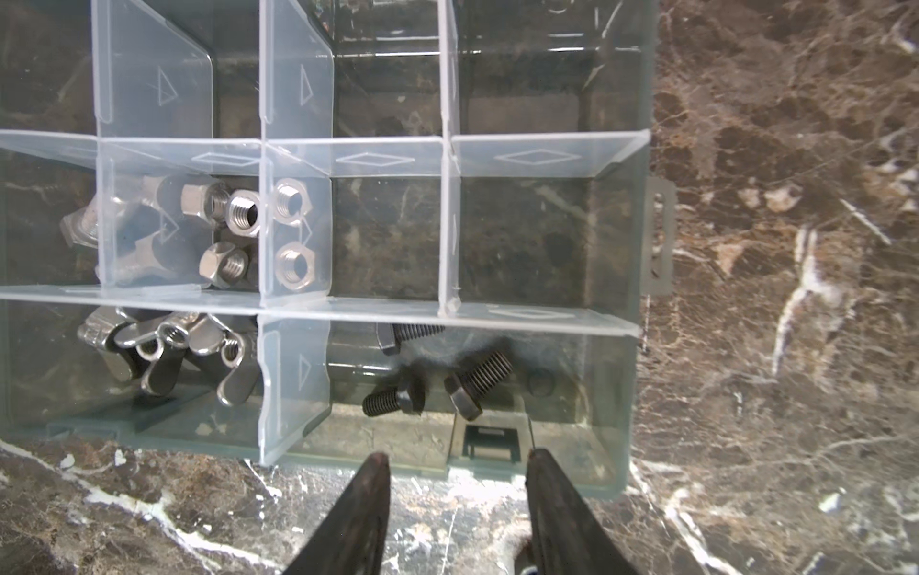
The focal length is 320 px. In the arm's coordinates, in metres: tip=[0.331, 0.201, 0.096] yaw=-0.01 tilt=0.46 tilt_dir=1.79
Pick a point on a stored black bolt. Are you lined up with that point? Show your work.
Stored black bolt: at (470, 386)
Spot straight below the gripper: (474, 393)
Error right in the image ≈ -0.002 m
Error up in the image ≈ 0.002 m
Image right, in the arm's axes = (cos(yaw), sin(yaw)) = (cos(-0.01), sin(-0.01)) = (1.000, -0.010)
Image up, in the arm's axes = (-sin(yaw), cos(yaw)) = (0.010, 1.000)
Move = error right × image right + error up × image up = -0.002 × (1.000, -0.010) + 0.002 × (0.010, 1.000) = (-0.002, 0.002) m
Goal = tip + move = (0.331, 0.201) + (-0.002, 0.002) = (0.329, 0.203) m
Distance to move = √((-0.002)² + 0.002²) = 0.003 m
Lined up (within 0.02 m)? 0.003 < 0.02, so yes
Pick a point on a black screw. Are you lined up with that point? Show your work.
Black screw: at (403, 398)
Spot straight below the gripper: (474, 393)
Error right in the image ≈ -0.036 m
Error up in the image ≈ -0.004 m
Image right, in the arm's axes = (cos(yaw), sin(yaw)) = (cos(-0.01), sin(-0.01)) = (1.000, -0.010)
Image up, in the arm's axes = (-sin(yaw), cos(yaw)) = (0.010, 1.000)
Move = error right × image right + error up × image up = -0.036 × (1.000, -0.010) + (-0.004) × (0.010, 1.000) = (-0.036, -0.004) m
Goal = tip + move = (0.331, 0.201) + (-0.036, -0.004) = (0.295, 0.197) m
Distance to move = √((-0.036)² + (-0.004)²) = 0.036 m
Lined up (within 0.02 m)? 0.036 ≥ 0.02, so no
